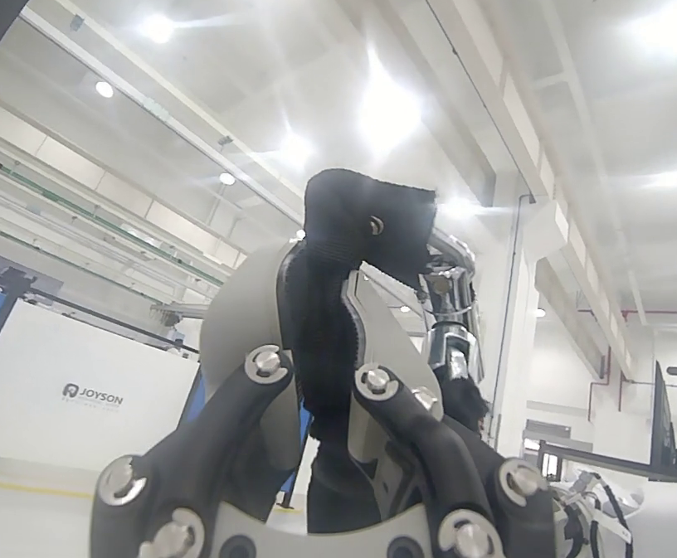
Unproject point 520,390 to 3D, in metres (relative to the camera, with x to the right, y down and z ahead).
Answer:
(2.825, 1.738, 6.179)

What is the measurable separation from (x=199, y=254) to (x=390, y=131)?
3681 millimetres

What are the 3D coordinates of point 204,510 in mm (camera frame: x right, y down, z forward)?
(-22, 39, 64)

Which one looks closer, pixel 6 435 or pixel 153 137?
pixel 6 435

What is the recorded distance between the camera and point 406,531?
6.6 centimetres

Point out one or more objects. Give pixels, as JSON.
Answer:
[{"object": "lock", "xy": [452, 309]}]

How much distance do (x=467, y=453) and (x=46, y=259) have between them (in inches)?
266.90

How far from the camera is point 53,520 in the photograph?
1990 mm

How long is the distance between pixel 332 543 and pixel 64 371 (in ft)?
10.45

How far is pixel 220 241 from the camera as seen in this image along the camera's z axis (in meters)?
6.59

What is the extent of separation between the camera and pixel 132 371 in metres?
2.89

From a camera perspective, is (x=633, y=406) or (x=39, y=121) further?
(x=633, y=406)

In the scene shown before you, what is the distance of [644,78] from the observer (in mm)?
3922

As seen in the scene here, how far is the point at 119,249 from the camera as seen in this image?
603.7 cm

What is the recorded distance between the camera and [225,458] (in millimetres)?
74

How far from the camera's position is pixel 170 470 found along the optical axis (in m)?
0.07

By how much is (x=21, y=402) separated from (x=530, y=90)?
5.42 m

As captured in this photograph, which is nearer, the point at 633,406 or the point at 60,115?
the point at 60,115
